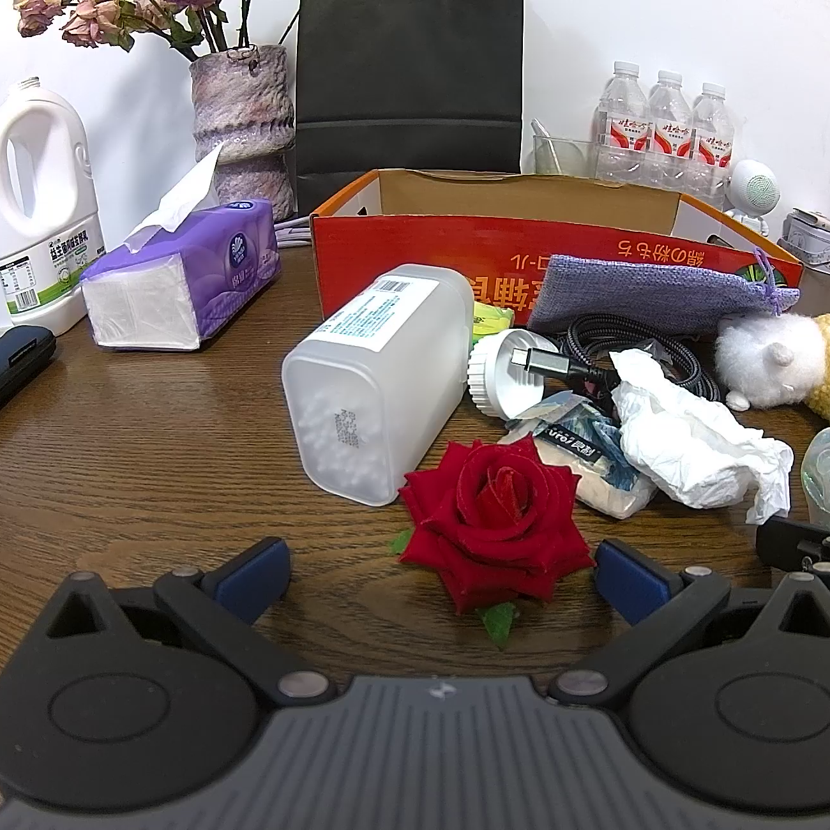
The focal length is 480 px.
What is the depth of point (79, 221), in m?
0.30
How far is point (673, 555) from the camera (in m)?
0.16
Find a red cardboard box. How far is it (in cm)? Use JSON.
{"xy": [511, 256], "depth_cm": 26.6}
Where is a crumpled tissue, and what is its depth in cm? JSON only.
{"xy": [696, 441], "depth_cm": 16.4}
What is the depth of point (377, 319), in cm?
16.1
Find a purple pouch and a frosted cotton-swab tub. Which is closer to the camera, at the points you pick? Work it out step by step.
Purple pouch: pixel (645, 294), depth ≈ 22.2 cm
Frosted cotton-swab tub: pixel (377, 377), depth ≈ 14.7 cm
Depths: 14.7 < 22.2
Closer: frosted cotton-swab tub
